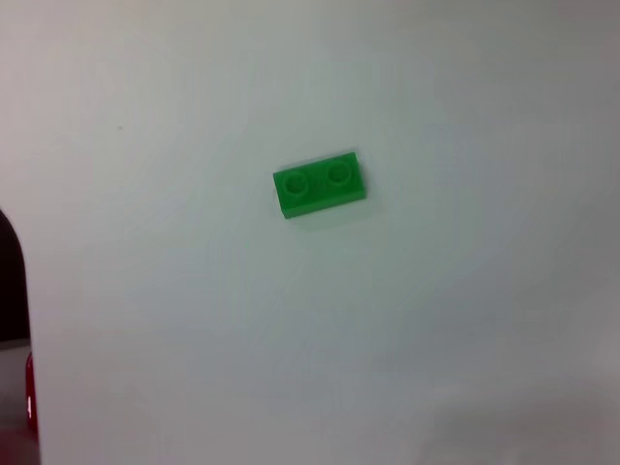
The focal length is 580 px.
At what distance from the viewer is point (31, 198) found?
0.227m

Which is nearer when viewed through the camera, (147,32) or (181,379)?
(181,379)

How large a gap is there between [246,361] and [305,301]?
29mm

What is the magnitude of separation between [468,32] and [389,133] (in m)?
0.050

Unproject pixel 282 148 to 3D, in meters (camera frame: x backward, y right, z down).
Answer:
(-0.221, -0.013, -0.033)

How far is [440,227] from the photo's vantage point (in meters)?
0.207

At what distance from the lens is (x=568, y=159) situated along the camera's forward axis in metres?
0.208

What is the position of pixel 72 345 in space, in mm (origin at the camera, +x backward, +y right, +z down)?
(-211, -87, 39)

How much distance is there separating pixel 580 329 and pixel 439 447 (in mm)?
60

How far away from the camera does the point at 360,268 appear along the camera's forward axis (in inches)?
8.13

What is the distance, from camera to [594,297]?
196 millimetres

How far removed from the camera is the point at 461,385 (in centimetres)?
19.3

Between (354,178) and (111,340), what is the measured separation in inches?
4.07

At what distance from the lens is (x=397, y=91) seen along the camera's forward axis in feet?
0.726

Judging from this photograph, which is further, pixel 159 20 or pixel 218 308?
pixel 159 20

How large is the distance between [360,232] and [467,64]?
0.076 meters

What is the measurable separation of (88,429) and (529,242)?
0.538ft

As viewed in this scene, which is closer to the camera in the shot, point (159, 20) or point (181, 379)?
point (181, 379)

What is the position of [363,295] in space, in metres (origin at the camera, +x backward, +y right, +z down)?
(-0.204, 0.017, 0.021)

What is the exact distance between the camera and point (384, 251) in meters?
0.207

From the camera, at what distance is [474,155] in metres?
0.212
